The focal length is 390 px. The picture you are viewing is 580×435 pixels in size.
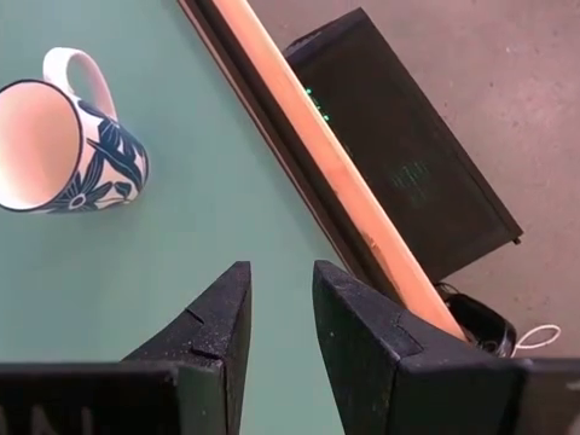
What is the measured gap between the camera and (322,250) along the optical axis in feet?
1.031

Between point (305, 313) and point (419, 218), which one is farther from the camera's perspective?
point (419, 218)

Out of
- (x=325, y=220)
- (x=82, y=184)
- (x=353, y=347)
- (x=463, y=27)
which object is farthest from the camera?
(x=463, y=27)

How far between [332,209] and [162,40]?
0.217 meters

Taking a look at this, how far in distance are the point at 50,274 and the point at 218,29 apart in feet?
0.873

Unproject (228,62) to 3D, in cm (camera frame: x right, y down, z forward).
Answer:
(-5.2, -13.2, 33.0)

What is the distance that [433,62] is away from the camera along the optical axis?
1.166 m

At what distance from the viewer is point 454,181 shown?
72.3 cm

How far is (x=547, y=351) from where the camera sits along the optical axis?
1065 millimetres

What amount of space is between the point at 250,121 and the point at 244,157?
3.1cm

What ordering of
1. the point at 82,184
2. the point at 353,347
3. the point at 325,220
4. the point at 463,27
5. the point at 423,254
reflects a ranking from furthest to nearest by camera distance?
the point at 463,27 → the point at 423,254 → the point at 325,220 → the point at 82,184 → the point at 353,347

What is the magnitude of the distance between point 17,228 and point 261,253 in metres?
0.238

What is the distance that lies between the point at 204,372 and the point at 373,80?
2.574 ft

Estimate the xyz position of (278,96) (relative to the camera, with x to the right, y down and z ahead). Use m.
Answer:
(-0.010, -0.098, 0.318)

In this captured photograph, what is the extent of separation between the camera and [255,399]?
0.310 m

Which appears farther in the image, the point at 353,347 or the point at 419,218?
the point at 419,218

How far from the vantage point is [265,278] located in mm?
318

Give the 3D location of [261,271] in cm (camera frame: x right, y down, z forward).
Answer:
(-2.4, 4.3, 31.9)

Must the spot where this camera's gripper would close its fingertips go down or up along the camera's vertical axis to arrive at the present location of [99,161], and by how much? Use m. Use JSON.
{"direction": "up", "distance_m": 0.055}

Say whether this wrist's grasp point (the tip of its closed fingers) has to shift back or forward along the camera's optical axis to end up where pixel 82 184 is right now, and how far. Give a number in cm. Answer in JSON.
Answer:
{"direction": "forward", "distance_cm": 12.5}

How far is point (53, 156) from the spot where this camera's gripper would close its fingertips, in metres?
0.204

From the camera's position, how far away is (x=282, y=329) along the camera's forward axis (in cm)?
31.3

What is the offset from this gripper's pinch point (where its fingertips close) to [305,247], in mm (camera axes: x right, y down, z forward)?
(11, 5, 206)

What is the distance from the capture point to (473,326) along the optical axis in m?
0.295

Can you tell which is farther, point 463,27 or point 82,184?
point 463,27

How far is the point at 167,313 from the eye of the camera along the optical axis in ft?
1.067

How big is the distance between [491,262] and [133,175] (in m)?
1.051
